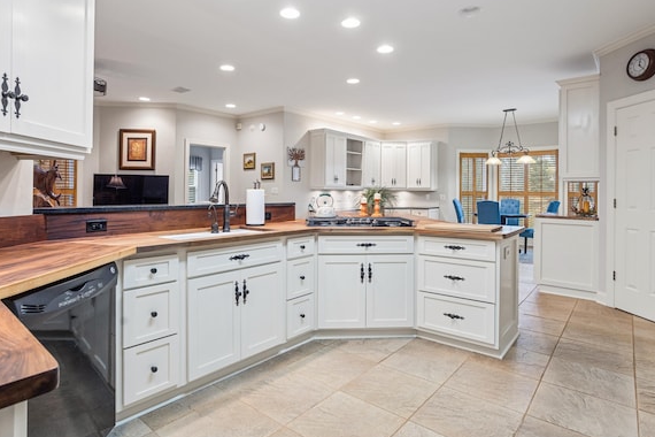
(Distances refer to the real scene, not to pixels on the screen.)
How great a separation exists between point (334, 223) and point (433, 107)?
3.98 m

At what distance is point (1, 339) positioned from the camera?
2.38 ft

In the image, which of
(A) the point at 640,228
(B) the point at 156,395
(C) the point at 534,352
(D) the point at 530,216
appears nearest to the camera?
(B) the point at 156,395

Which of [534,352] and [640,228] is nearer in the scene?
[534,352]

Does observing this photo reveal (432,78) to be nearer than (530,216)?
Yes

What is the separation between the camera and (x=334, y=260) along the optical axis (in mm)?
3067

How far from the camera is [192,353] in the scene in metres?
2.19

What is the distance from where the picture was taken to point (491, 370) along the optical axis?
8.39 feet

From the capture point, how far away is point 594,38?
3.65 meters

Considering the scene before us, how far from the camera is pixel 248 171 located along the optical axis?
6681mm

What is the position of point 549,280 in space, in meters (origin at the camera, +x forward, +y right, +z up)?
(4.67, 2.66, -0.74)

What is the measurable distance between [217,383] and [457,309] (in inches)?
68.8

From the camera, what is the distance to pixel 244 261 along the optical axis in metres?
2.48

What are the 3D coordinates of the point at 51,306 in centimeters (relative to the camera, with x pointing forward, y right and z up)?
(130, -94, -30)

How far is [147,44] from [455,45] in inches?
116

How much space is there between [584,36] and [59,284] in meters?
4.41

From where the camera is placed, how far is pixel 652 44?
3.51m

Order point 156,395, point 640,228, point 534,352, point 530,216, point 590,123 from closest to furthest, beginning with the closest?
point 156,395 → point 534,352 → point 640,228 → point 590,123 → point 530,216

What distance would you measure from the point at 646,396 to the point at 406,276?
157cm

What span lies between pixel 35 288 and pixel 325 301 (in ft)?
6.84

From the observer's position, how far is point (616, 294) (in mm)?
3924

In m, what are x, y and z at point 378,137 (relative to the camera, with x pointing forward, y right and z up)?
(8.45, 1.10, 1.76)

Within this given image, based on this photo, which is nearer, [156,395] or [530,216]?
[156,395]
